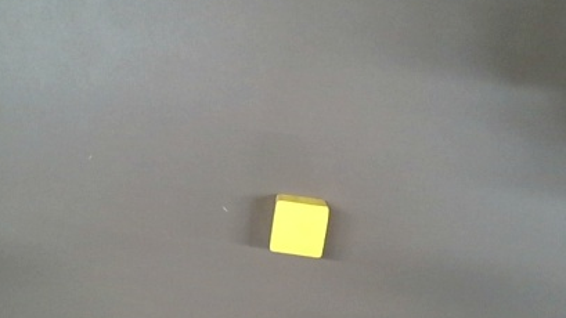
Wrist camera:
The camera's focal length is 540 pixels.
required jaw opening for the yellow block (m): 0.051
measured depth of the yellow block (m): 0.507
